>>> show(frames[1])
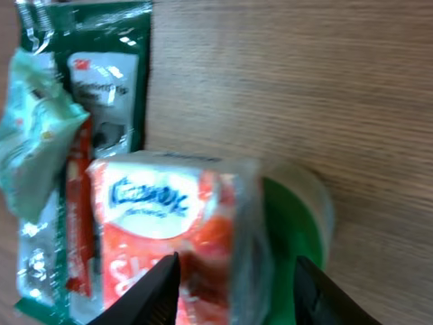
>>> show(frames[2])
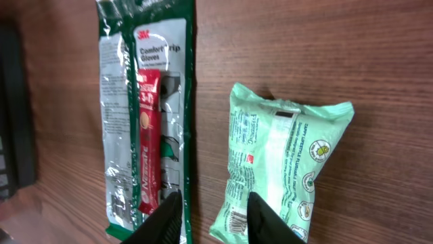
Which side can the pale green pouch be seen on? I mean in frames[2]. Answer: right
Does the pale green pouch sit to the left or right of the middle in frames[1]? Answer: left
